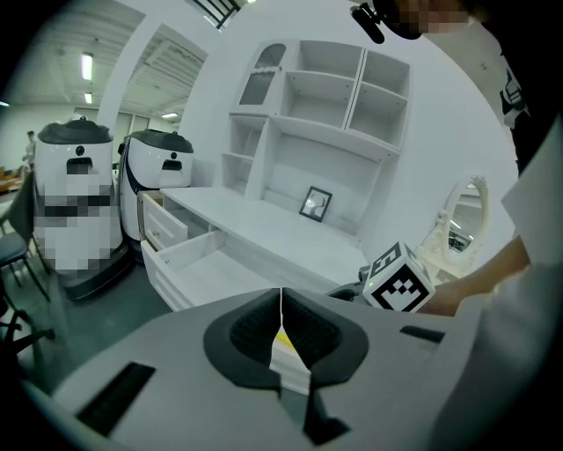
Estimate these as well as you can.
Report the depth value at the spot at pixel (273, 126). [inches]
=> 28.0 inches
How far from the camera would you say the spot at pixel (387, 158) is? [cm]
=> 58.3 centimetres
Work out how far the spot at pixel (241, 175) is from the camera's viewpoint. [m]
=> 1.034 metres
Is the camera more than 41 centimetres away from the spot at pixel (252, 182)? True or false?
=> True
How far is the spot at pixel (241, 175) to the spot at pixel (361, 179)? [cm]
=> 90.4 centimetres
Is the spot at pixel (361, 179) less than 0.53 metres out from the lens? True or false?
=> False
